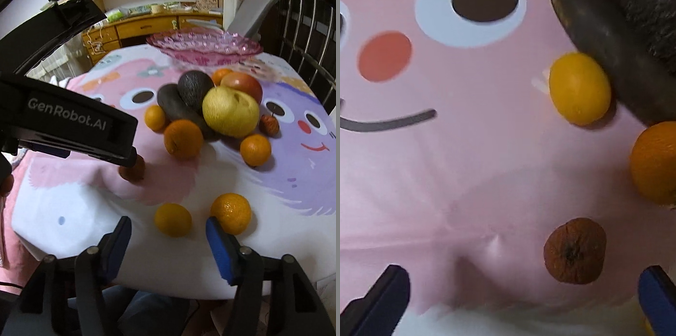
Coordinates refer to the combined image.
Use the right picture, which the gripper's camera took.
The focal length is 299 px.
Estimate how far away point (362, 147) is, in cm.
14.4
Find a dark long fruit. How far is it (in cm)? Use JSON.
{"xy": [615, 54], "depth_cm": 12.9}
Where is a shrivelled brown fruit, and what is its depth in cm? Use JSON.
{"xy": [574, 252], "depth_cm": 13.3}
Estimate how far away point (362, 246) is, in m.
0.14
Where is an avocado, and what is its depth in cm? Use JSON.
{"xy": [653, 5], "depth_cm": 12.3}
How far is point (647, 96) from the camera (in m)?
0.14
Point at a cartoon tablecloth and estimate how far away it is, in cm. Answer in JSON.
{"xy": [377, 169], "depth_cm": 14.5}
